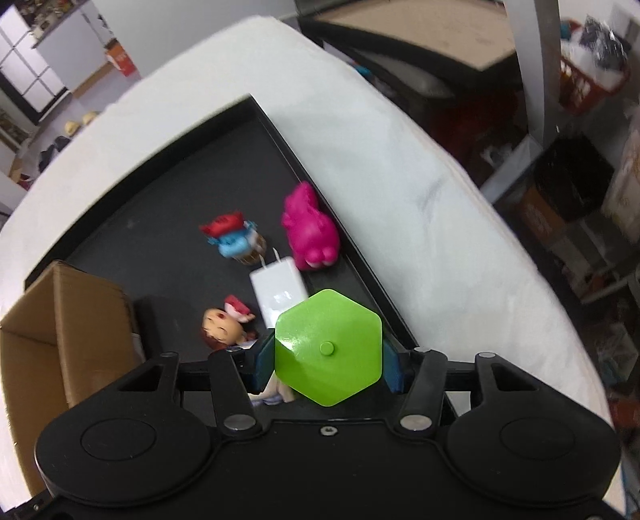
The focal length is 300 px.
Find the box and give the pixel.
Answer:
(58, 332)

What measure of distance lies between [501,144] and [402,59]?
338 mm

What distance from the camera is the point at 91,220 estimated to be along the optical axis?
27.8 centimetres

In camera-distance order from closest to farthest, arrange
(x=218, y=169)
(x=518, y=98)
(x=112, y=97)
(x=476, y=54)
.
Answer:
(x=218, y=169)
(x=476, y=54)
(x=518, y=98)
(x=112, y=97)

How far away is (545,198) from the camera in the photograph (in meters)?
0.450

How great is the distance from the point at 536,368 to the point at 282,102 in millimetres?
349

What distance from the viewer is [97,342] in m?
0.160

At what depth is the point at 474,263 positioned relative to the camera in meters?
0.200

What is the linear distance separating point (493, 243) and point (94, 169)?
526 mm

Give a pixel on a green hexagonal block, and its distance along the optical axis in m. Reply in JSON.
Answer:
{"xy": [328, 346], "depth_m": 0.121}

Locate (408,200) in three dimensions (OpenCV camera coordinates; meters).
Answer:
(0.069, -0.046, 0.224)

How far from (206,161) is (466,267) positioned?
10.42 inches

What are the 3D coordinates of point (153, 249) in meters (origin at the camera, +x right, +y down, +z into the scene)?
(-0.163, -0.011, 0.263)

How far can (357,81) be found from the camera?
0.969ft

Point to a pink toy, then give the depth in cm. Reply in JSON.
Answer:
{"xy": [310, 236], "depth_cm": 20.0}

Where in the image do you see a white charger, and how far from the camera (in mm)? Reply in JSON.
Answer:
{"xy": [277, 290], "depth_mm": 207}

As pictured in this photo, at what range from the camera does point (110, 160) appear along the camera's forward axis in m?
0.353

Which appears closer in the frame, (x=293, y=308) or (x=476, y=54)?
(x=293, y=308)

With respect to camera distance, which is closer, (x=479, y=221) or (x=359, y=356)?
(x=359, y=356)

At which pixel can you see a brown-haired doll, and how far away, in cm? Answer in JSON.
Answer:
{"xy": [224, 328], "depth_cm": 19.4}

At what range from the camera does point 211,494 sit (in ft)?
0.118

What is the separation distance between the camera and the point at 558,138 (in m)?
0.390
